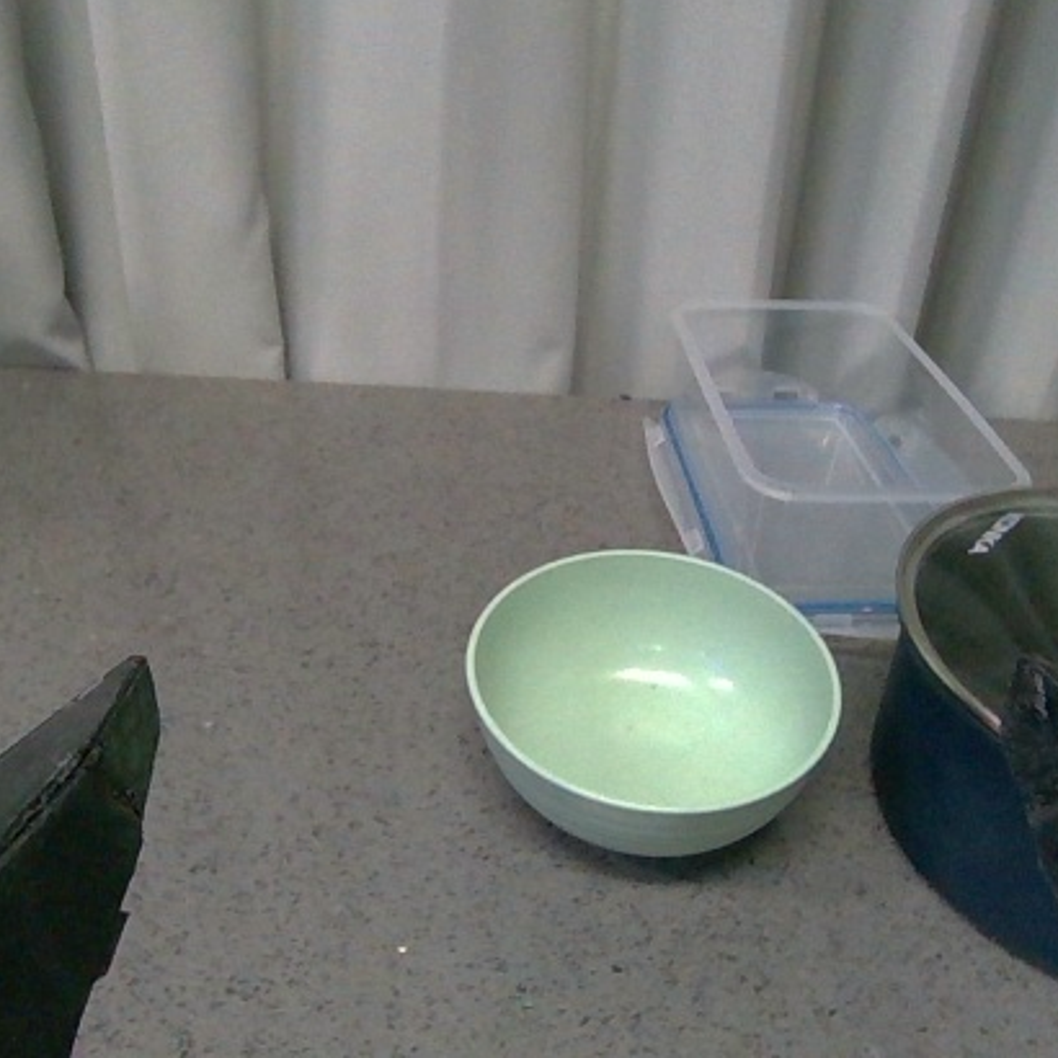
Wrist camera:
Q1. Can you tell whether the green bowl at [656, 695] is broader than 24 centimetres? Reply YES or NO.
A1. NO.

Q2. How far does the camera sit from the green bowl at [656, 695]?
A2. That's 42.8 centimetres.

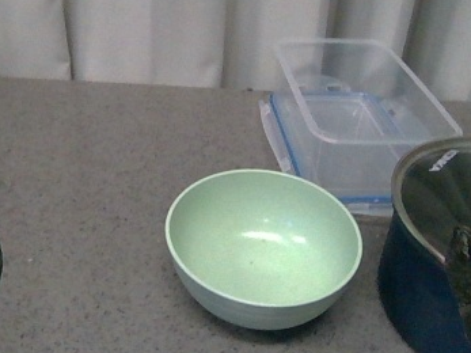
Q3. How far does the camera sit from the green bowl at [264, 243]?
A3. That's 42.9 centimetres.

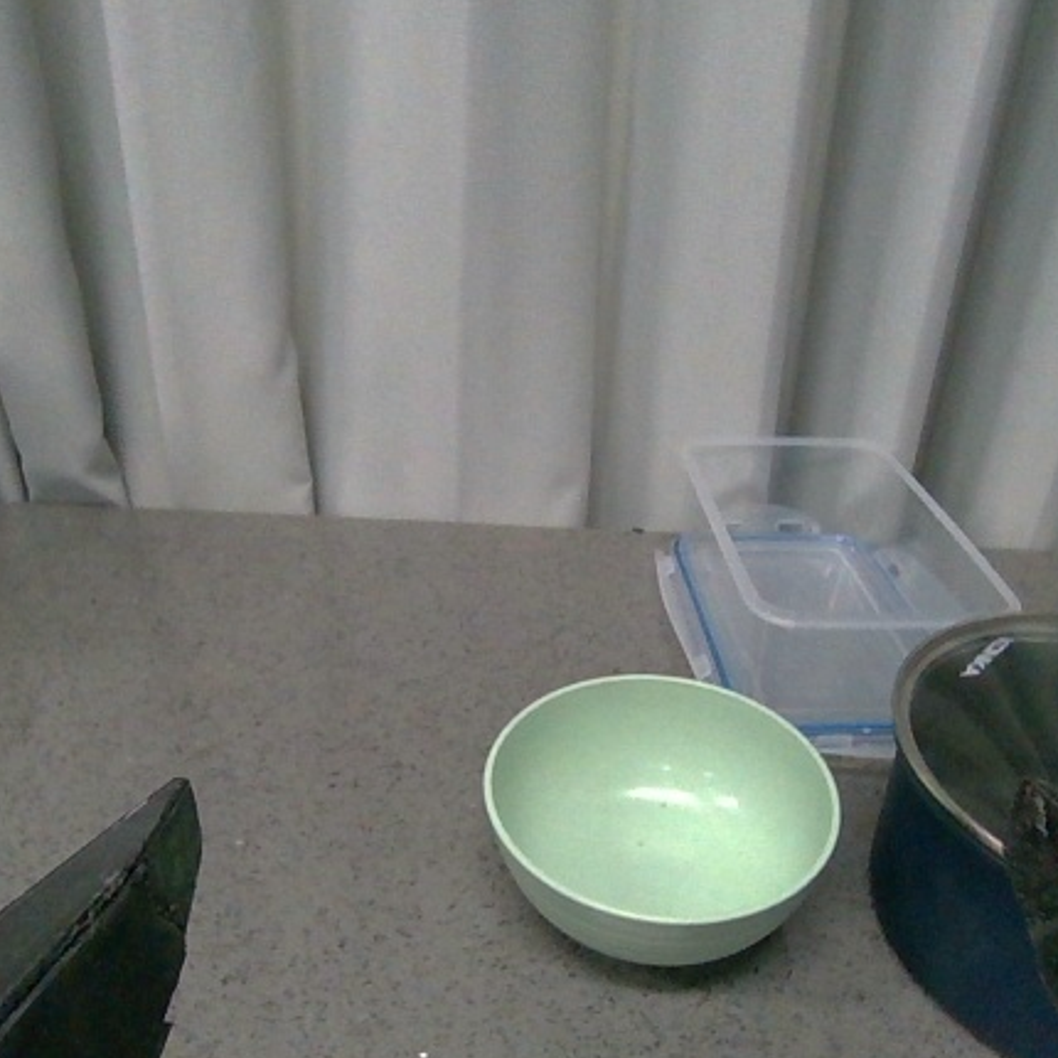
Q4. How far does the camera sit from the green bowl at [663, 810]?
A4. That's 43.1 centimetres.

